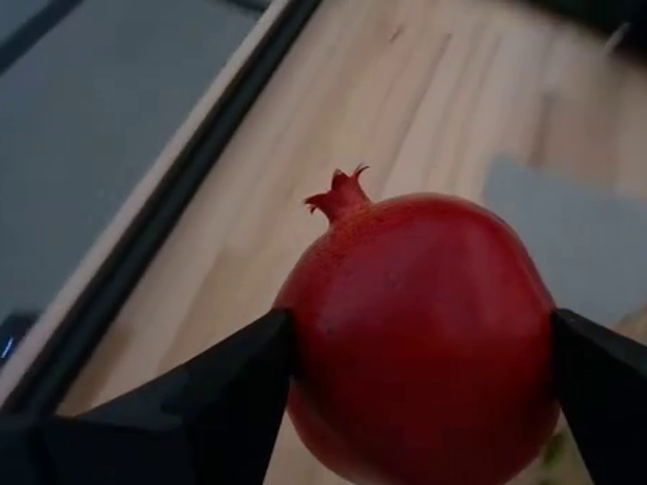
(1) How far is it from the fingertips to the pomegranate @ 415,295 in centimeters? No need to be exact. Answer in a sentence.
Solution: The pomegranate @ 415,295 sits 2 cm from the gripper's fingertips.
